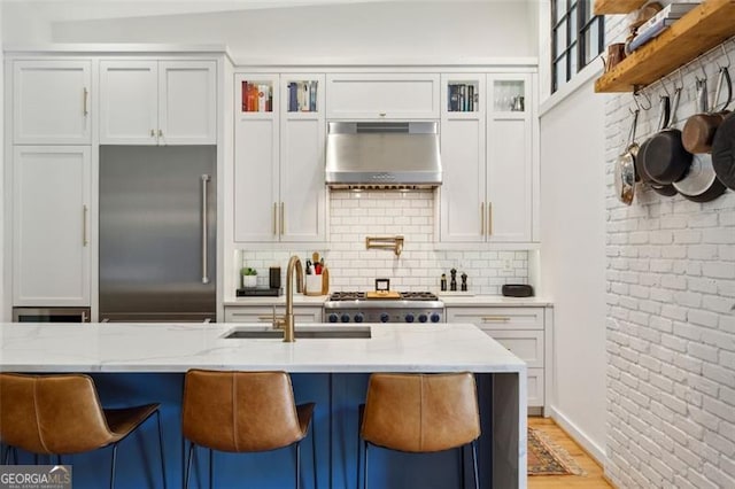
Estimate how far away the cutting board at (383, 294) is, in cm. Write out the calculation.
Edge pixels: (365, 295), (400, 295)
Real span ≈ 29.1 cm
Apparent span = 400 − 365 = 35 px
Focal length ≈ 520 px
Distance from the camera = focal length × real span ÷ apparent span = 520 × 29.1 ÷ 35 = 432.3 cm
